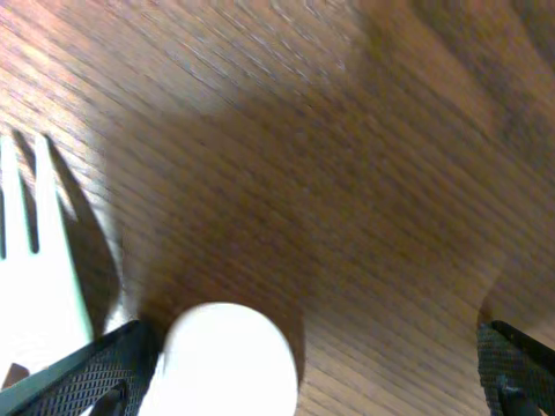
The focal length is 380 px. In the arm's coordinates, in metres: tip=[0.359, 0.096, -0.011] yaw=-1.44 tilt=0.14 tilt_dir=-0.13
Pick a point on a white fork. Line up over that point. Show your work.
White fork: pixel (10, 301)
Where the gripper would land: (306, 337)
Gap right in the image ≈ -0.064 m
Gap up in the image ≈ 0.017 m
Image right, in the arm's axes = (cos(yaw), sin(yaw)) = (cos(-1.44), sin(-1.44)) = (0.130, -0.991)
Image up, in the arm's axes = (-sin(yaw), cos(yaw)) = (0.991, 0.130)
Move = gap right × image right + gap up × image up = -0.064 × (0.130, -0.991) + 0.017 × (0.991, 0.130) = (0.009, 0.066) m
Goal = tip + move = (0.359, 0.096) + (0.009, 0.066) = (0.368, 0.162) m
Length of the move = √(0.009² + 0.066²) = 0.067 m
Lined up already (within 0.02 m)? 0.067 ≥ 0.02, so no
